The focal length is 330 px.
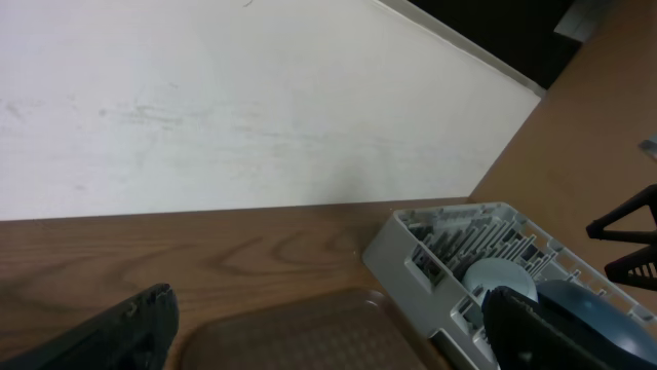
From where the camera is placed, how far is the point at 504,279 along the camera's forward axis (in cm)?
50.3

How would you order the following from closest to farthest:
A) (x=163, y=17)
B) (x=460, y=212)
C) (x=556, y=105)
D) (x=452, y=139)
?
(x=163, y=17), (x=460, y=212), (x=452, y=139), (x=556, y=105)

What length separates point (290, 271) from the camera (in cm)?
48.1

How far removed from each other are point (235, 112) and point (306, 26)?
148mm

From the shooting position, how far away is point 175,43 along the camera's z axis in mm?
364

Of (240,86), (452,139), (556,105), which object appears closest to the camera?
(240,86)

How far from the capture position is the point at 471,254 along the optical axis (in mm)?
703

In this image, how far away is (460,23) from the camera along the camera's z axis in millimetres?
653

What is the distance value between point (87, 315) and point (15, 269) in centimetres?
8.8

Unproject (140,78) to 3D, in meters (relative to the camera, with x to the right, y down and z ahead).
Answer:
(-0.211, -0.117, 0.365)

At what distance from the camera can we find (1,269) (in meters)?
0.321

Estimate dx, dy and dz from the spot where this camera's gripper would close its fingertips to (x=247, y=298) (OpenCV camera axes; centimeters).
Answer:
(-10.2, 10.6, 31.6)

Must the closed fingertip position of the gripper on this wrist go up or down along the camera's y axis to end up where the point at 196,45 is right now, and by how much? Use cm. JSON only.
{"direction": "up", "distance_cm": 19.2}

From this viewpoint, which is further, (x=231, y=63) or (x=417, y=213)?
(x=417, y=213)

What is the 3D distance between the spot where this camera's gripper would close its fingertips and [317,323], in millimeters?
358

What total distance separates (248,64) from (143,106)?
0.135m

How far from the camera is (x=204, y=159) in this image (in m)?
0.467

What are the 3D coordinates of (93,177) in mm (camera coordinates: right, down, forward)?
(-284, -9, 396)

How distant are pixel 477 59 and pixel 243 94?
0.506 meters

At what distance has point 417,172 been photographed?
0.809m

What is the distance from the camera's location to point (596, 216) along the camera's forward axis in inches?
33.19

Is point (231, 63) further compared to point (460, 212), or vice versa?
point (460, 212)

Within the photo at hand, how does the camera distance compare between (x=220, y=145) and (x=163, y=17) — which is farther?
(x=220, y=145)

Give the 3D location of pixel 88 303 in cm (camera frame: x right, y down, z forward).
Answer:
(-24.1, 11.8, 32.8)

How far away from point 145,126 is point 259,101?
0.481 ft

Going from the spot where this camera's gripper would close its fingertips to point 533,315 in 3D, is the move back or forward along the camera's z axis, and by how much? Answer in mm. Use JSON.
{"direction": "back", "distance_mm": 21}

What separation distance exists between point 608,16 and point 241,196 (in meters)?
0.989
